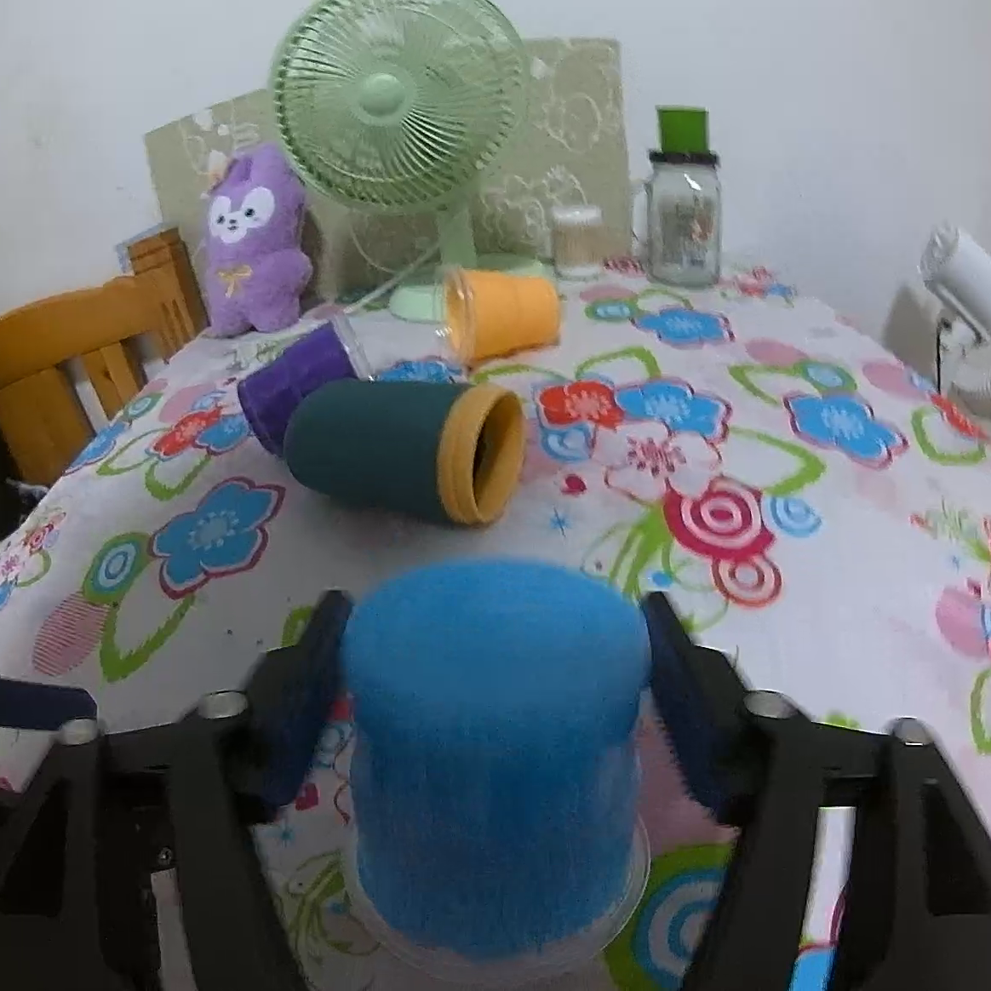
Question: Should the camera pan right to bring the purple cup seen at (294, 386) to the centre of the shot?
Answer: no

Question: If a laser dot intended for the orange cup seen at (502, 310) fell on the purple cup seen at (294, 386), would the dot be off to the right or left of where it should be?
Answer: left

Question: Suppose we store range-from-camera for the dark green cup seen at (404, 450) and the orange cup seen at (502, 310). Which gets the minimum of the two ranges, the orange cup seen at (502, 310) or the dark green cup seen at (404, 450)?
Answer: the dark green cup

